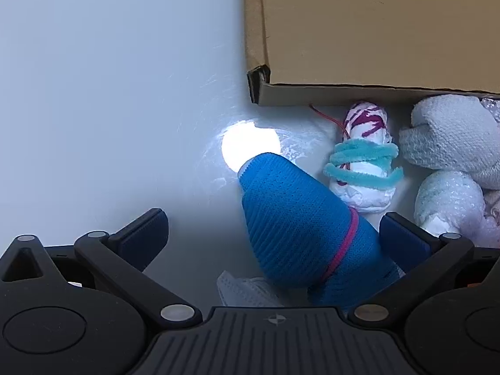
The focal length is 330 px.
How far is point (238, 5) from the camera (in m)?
0.179
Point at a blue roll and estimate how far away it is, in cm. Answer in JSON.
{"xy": [304, 230], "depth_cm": 13.5}
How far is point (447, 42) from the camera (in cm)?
18.7
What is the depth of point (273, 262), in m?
0.136
